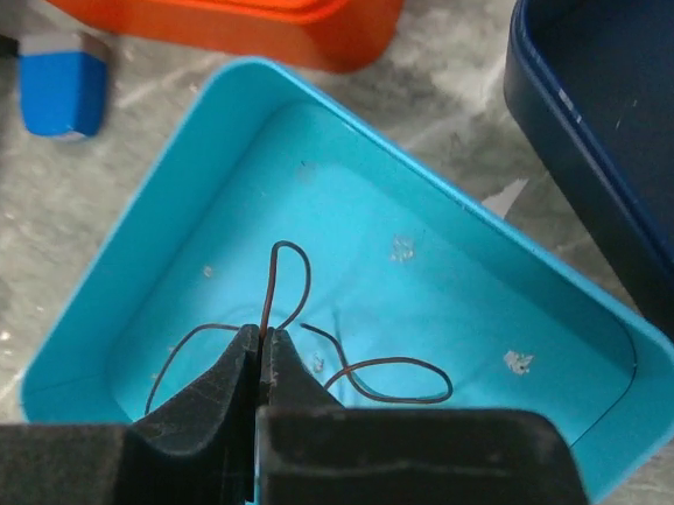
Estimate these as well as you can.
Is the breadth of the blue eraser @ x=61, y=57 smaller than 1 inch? no
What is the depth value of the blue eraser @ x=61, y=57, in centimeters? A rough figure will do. I'd say 26 centimeters.
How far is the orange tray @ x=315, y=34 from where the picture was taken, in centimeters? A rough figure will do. About 19 centimeters from the camera.
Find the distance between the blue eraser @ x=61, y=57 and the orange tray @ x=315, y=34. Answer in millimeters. It's about 146 millimeters.
